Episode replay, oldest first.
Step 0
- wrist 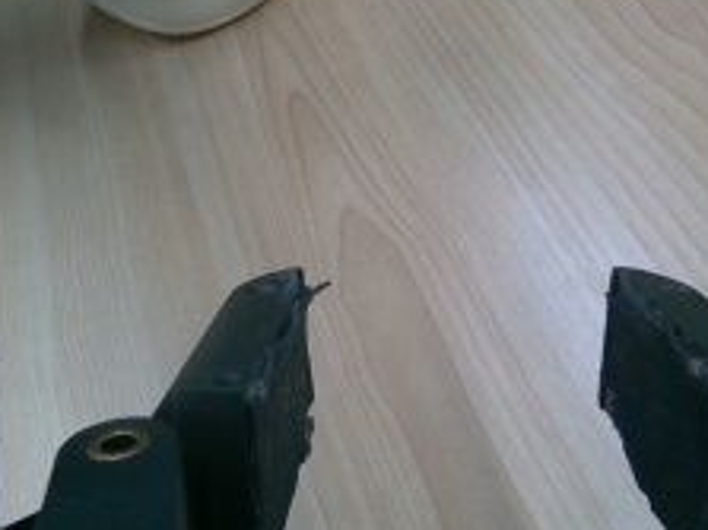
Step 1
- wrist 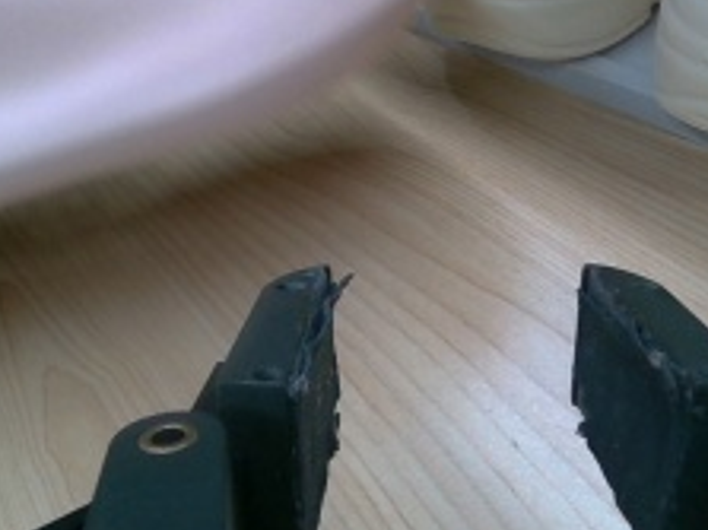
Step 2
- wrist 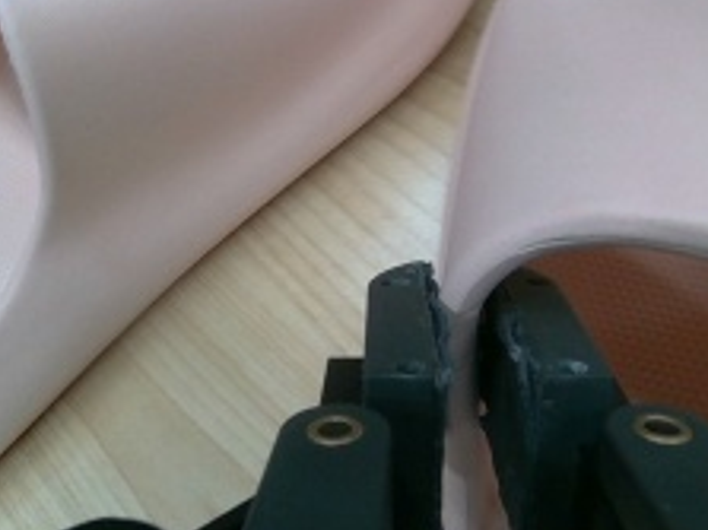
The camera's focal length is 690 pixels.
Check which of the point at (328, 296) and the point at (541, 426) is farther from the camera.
The point at (328, 296)
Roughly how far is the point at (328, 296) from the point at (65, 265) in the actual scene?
0.061m
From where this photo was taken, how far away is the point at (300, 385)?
0.167m
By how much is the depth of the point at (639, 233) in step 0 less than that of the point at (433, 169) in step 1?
0.049m
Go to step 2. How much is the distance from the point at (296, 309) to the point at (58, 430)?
0.068m
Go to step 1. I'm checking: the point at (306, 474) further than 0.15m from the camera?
No
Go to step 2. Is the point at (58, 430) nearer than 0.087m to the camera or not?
No
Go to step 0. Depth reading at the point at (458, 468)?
0.179m
